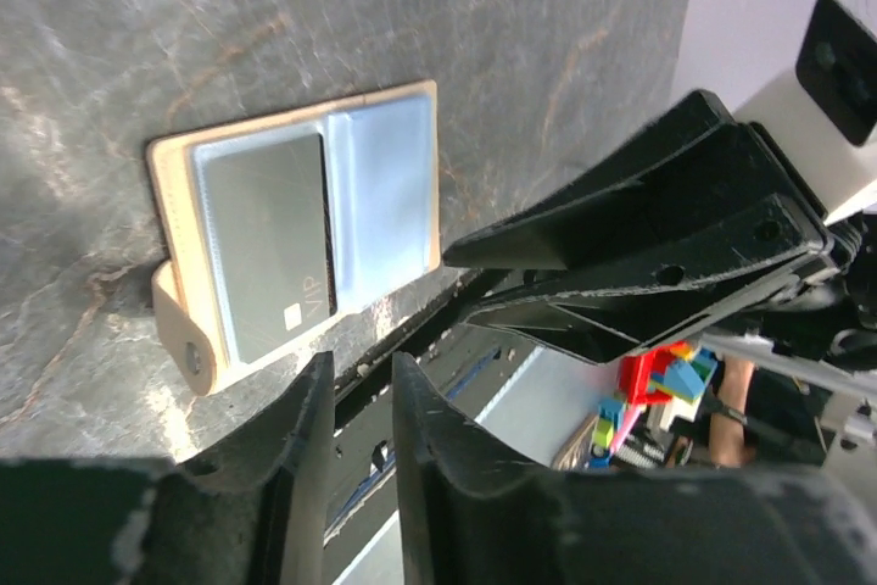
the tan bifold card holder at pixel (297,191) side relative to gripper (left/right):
Left
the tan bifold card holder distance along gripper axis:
8.5 cm
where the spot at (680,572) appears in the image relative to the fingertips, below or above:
Below
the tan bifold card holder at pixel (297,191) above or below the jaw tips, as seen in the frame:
Above
